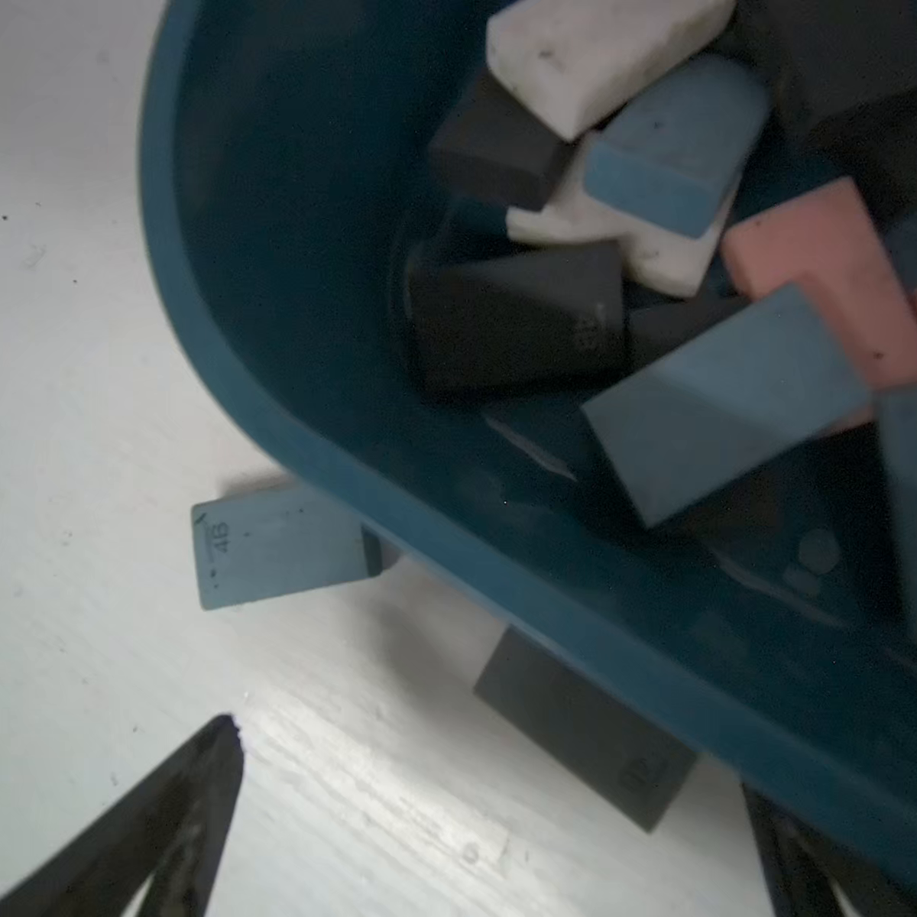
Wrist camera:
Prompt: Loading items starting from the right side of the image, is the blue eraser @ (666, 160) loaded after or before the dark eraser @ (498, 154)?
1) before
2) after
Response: 1

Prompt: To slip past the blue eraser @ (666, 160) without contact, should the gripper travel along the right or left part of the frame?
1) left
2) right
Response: 1

